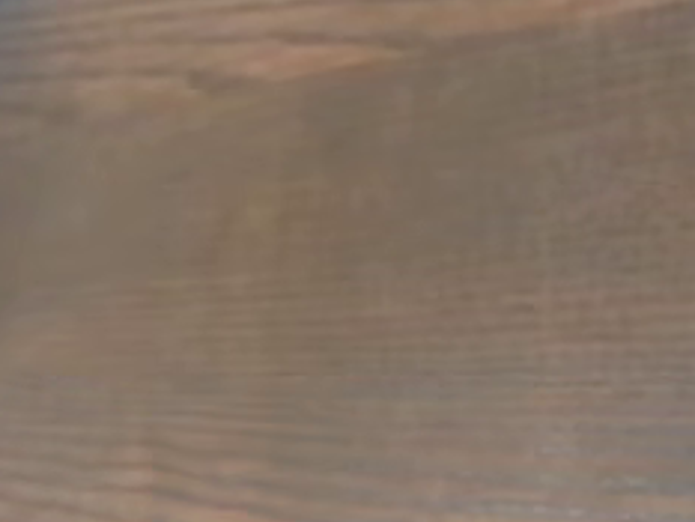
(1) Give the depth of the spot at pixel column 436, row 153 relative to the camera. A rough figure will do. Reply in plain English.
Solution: It's 0.32 meters away.
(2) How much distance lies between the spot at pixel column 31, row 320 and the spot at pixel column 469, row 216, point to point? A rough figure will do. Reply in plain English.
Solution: Roughly 0.19 meters in a straight line.
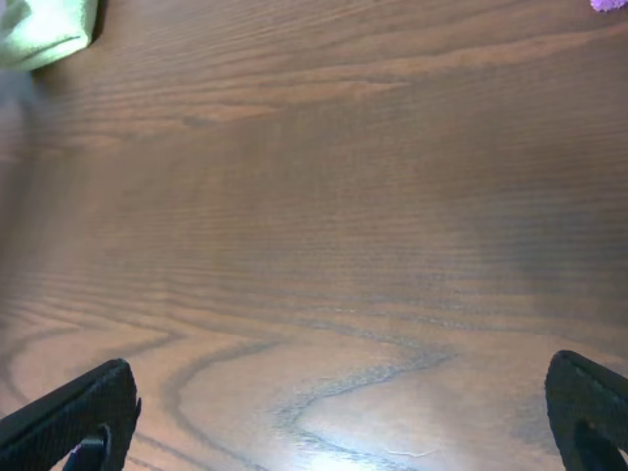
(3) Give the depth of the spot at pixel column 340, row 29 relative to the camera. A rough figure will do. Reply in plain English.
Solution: It's 0.33 meters away.
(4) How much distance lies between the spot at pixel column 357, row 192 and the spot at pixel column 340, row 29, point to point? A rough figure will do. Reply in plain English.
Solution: Roughly 0.14 meters in a straight line.
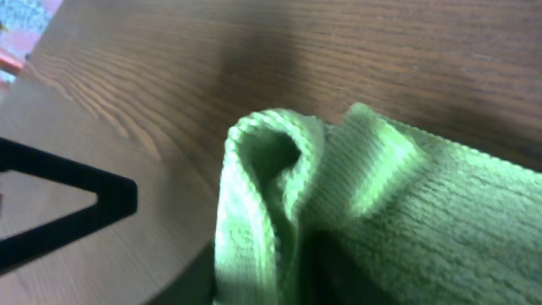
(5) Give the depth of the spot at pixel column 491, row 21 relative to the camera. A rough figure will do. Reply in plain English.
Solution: It's 0.15 meters away.
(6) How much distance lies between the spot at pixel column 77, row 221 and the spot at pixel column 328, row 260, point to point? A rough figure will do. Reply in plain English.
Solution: Roughly 0.10 meters in a straight line.
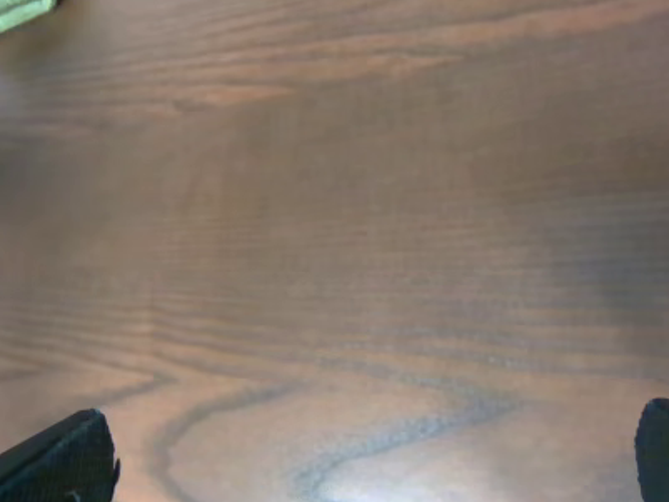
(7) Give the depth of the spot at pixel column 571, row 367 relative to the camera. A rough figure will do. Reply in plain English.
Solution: It's 0.22 meters away.
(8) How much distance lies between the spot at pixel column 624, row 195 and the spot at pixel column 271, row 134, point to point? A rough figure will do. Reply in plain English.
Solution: Roughly 0.20 meters in a straight line.
